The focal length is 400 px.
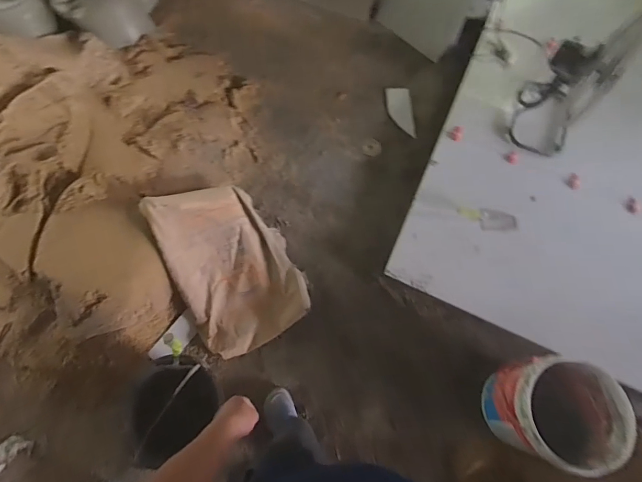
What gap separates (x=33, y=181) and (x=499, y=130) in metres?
1.985

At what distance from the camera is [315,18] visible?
2240 millimetres

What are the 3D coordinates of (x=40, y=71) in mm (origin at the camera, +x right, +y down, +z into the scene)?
(-1200, -723, 1637)

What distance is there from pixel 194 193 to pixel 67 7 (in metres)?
1.162

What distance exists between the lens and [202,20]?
247.8 centimetres

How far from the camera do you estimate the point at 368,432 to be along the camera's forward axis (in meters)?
1.428

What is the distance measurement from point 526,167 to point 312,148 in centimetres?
96.0

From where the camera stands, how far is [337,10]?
216.9 centimetres

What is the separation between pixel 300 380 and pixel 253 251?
1.705 ft

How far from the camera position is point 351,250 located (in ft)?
5.489

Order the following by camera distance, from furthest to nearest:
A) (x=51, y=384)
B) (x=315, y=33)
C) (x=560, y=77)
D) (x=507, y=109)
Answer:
(x=315, y=33)
(x=507, y=109)
(x=560, y=77)
(x=51, y=384)

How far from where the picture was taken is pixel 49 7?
177.3 centimetres

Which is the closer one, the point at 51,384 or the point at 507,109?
the point at 51,384

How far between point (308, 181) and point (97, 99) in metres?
0.951

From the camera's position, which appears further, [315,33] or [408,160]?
[315,33]

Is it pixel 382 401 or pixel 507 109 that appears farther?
pixel 507 109

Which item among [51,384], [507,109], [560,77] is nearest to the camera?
[51,384]

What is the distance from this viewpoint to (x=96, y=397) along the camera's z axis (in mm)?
1358

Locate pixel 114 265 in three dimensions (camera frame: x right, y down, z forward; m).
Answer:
(-0.742, 0.088, 1.389)

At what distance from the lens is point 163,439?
42.46 inches

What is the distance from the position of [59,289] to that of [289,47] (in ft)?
5.986

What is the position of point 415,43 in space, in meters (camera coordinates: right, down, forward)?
(0.505, -1.063, 2.141)

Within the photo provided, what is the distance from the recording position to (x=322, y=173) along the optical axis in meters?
1.814
